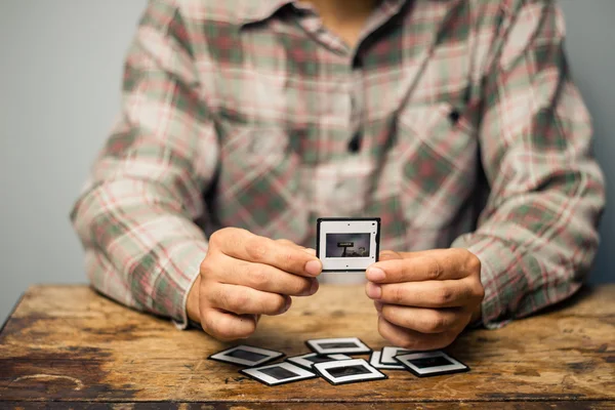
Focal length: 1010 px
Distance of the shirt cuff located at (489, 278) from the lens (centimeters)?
85.3 cm
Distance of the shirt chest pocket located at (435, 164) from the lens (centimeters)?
109.3 cm
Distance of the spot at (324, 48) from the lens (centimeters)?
107.4 cm
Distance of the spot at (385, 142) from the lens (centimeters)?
108.4 cm
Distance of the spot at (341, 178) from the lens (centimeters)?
107.7 cm
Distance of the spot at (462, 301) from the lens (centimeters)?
76.8 cm
